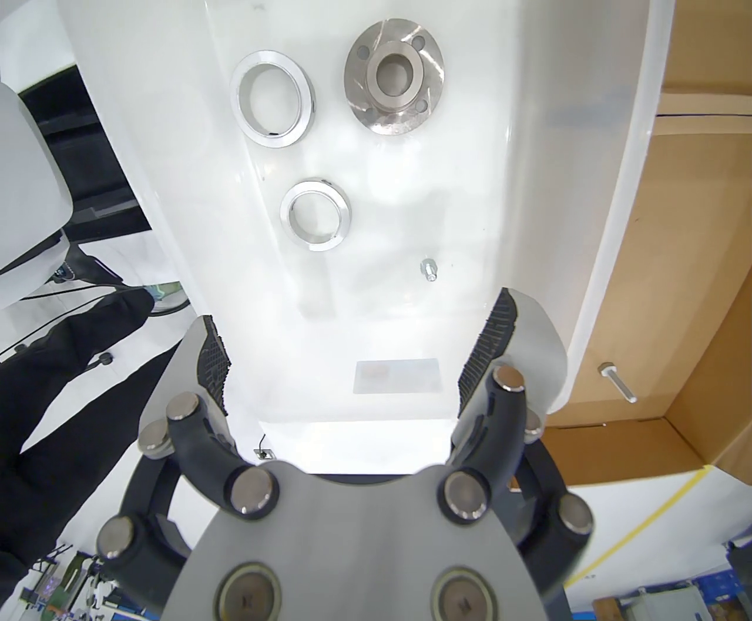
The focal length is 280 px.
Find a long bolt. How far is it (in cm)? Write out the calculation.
Location: (616, 383)
Edges: (602, 363), (637, 399)
Size in the image = sqrt((637 - 602)**2 + (399 - 363)**2) = 50 px
True size ~ 4.1 cm
Depth = focal length * true size / size in the image = 280 * 4.1 / 50 = 23.0 cm
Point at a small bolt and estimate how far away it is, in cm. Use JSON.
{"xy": [430, 271], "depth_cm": 21.1}
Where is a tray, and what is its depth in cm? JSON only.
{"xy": [610, 234], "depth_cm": 10.6}
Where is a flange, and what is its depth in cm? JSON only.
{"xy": [393, 76], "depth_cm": 14.5}
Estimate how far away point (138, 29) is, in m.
0.15
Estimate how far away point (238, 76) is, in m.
0.16
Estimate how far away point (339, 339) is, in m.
0.27
